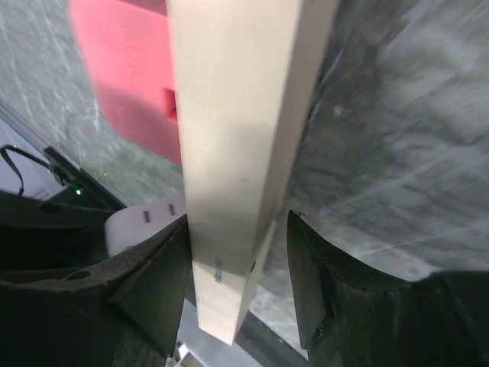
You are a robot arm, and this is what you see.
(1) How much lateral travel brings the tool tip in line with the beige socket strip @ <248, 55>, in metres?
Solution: 0.005 m right
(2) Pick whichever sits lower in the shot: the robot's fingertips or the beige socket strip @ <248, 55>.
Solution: the robot's fingertips
